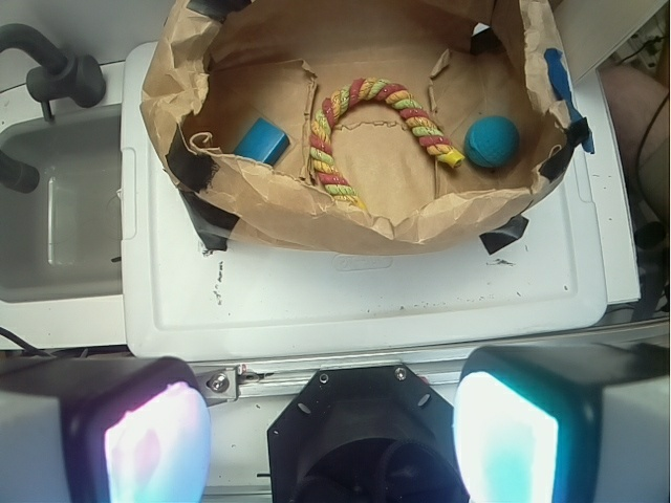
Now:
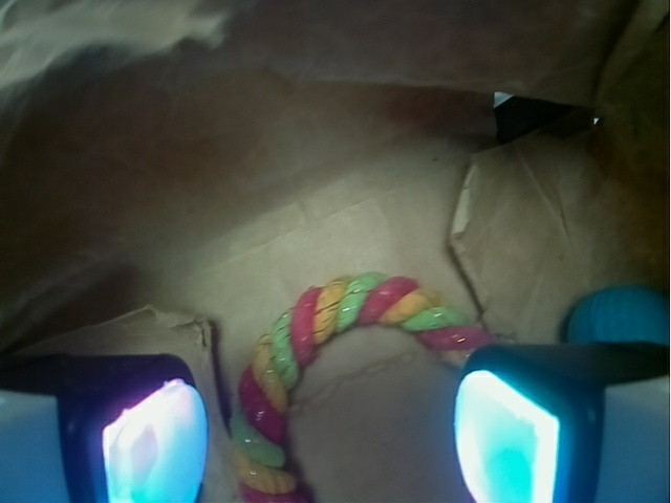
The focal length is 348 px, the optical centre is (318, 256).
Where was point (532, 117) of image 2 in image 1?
[486, 45]
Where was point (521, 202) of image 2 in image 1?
[469, 81]
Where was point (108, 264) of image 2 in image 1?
[282, 47]
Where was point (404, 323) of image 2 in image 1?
[396, 103]
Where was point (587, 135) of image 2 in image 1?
[504, 56]
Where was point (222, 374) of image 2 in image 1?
[314, 105]
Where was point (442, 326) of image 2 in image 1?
[411, 107]
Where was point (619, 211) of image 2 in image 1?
[512, 94]
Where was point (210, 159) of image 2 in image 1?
[341, 15]
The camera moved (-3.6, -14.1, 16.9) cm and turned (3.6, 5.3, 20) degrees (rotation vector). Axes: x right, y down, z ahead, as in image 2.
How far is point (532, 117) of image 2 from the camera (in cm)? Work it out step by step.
Same point in image 1: (486, 45)
Lens distortion: too large to triangulate
Depth ≈ 13.2 cm
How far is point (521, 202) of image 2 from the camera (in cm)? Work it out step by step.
Same point in image 1: (469, 81)
Lens distortion: small
With the camera's turn undone = (469, 81) rotated by (-3.6, -5.3, -20) degrees = (368, 78)
Shift in x = 368 − 521 = -153 px
Pixels from centre = 368 − 318 = 50 px
Depth = (focal length × move right − pixels from centre × move ahead) / shift = (348 × (-3.6) − 50 × 16.9) / (-153) = (-1252.8 − 845) / (-153) = -2097.8 / (-153) = 13.7 cm
